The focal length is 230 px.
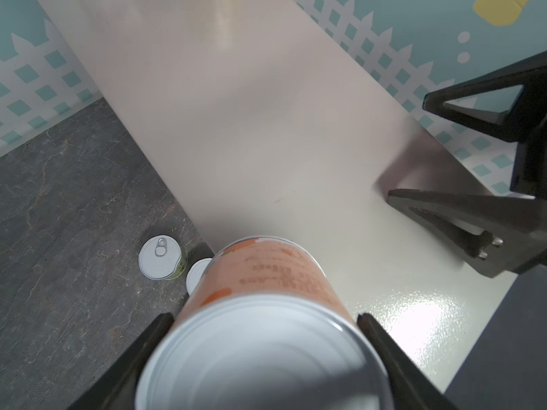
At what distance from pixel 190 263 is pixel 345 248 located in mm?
392

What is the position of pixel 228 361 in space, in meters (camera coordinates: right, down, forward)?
(-0.013, 0.043, 0.068)

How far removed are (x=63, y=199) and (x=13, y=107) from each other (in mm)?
219

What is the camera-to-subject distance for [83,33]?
0.190 meters

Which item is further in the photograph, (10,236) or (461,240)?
(10,236)

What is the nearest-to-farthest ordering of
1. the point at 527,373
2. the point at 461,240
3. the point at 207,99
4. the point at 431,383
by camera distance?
the point at 431,383
the point at 461,240
the point at 207,99
the point at 527,373

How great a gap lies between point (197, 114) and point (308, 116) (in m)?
0.095

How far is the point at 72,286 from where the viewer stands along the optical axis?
1.434 ft

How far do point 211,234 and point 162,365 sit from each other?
0.098m

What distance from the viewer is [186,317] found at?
66 millimetres

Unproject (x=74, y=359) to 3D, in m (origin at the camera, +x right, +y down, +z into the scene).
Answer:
(-0.360, 0.261, 0.407)

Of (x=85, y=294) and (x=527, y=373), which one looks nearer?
(x=85, y=294)

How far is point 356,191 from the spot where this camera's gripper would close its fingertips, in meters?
0.128

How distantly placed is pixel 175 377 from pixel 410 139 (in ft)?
0.751

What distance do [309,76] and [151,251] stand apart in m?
0.384

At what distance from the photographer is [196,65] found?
198mm

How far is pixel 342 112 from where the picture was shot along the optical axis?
20.6cm

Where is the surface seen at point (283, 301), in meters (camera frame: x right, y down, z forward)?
(0.003, 0.026, 0.067)

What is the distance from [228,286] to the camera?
0.240 ft

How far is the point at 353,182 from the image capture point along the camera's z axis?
18.8 centimetres

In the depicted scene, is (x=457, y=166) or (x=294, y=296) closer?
(x=294, y=296)

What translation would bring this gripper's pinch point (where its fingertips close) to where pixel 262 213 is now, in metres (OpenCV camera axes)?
(-0.003, -0.043, 0.074)

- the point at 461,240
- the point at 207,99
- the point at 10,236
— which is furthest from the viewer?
the point at 10,236

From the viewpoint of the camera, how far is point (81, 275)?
1.456ft

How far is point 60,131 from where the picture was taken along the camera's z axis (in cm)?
51.6

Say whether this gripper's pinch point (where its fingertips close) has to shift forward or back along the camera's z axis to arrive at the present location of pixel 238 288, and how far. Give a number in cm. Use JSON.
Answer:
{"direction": "back", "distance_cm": 2.5}

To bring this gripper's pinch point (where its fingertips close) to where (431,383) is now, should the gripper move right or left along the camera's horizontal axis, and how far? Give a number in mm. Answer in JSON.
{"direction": "right", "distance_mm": 47}
